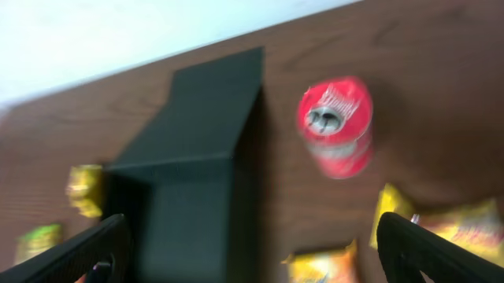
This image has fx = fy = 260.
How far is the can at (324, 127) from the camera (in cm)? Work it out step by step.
Actual span ≈ 6.2 cm
Endpoints: (298, 127), (370, 127)
Span in the image = 370 - 298 = 72 px
Distance = focal length * actual span / span in the image = 260 * 6.2 / 72 = 22.4 cm
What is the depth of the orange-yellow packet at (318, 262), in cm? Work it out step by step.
Actual span ≈ 6.6 cm
Endpoints: (288, 264), (354, 261)
Span in the image = sqrt((354 - 288)^2 + (264 - 261)^2) = 66 px
Distance = focal length * actual span / span in the image = 260 * 6.6 / 66 = 26.0 cm
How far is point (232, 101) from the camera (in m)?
0.381
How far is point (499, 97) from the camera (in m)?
0.276
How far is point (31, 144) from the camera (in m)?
0.604
